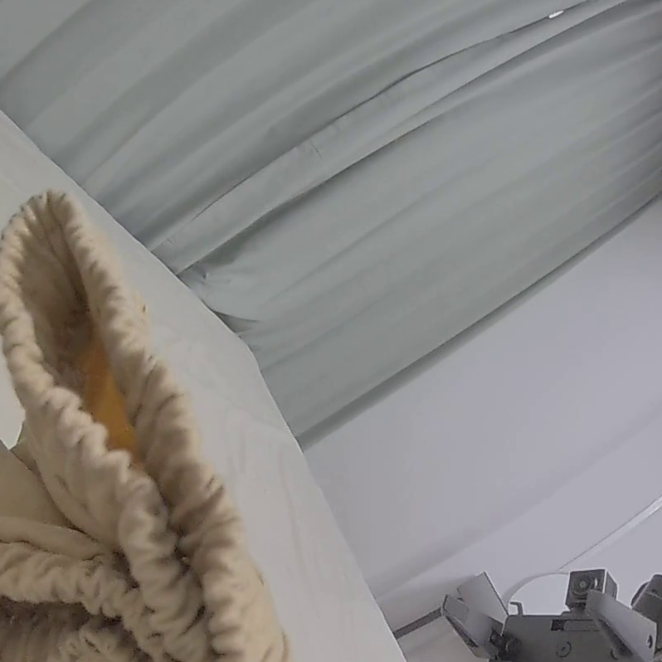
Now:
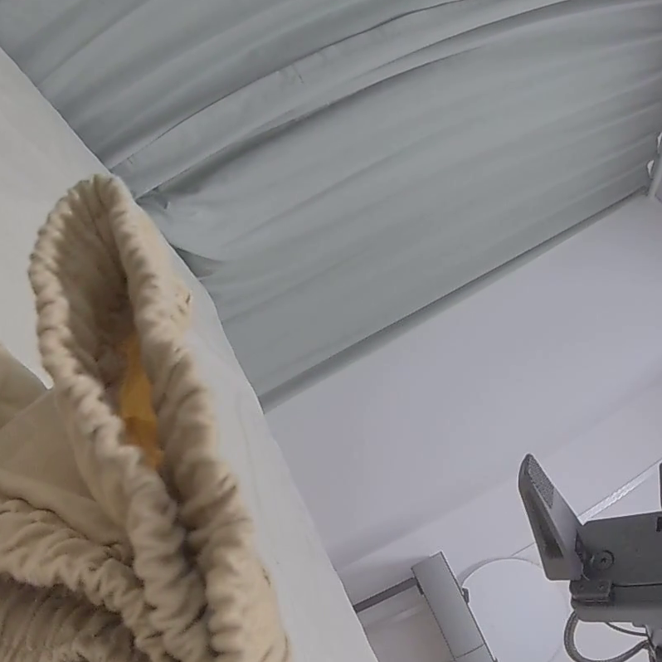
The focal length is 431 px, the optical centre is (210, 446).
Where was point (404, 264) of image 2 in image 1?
[430, 300]
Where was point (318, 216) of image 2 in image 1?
[344, 269]
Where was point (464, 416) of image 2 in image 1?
[498, 441]
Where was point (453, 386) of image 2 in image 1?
[486, 411]
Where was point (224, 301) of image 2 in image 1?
[263, 352]
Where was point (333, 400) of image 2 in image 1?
[372, 432]
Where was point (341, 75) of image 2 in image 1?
[354, 142]
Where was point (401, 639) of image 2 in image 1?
[448, 659]
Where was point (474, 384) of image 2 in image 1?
[506, 408]
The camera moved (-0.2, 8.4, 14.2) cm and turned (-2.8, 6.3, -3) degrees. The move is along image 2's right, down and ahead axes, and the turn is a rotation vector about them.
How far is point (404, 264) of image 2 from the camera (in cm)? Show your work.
Same point in image 1: (430, 300)
Lens distortion: too large to triangulate
Depth by eye ≈ 161.2 cm
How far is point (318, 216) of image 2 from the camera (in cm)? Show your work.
Same point in image 1: (344, 269)
Lens distortion: too large to triangulate
Depth by eye ≈ 131.4 cm
